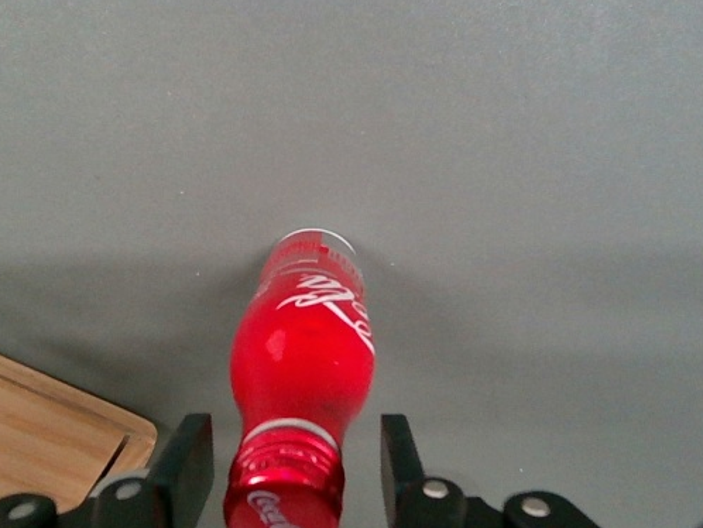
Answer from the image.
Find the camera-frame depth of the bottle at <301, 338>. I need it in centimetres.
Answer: 17.5
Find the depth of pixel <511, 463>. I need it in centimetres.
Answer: 34.0
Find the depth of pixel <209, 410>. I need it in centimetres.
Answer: 31.8
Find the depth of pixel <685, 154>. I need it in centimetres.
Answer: 29.2
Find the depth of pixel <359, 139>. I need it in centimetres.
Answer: 28.0
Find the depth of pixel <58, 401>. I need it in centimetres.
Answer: 28.7
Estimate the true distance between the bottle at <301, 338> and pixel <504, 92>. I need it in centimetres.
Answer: 17.8
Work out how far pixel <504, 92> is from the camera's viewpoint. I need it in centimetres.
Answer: 27.8
